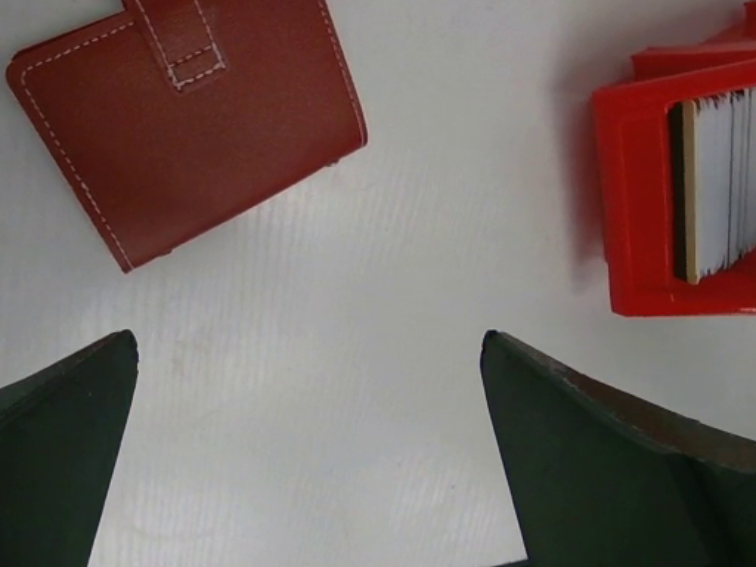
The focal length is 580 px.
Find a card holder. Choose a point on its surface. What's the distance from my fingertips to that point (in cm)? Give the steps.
Where the fingertips would meet: at (299, 342), depth ≈ 14.9 cm
Card holder: at (194, 104), depth ≈ 18.8 cm
Forward = object depth - fingertip depth = 18.8 - 14.9 = 3.9 cm
Right of the fingertips ≈ -3.5 cm
Down from the fingertips ≈ -7.3 cm
Distance = √(forward² + right² + down²) = √(3.9² + (-3.5)² + (-7.3)²) = 9.0 cm
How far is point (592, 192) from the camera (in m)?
0.304
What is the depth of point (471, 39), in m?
0.245
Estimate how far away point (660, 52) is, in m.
0.270
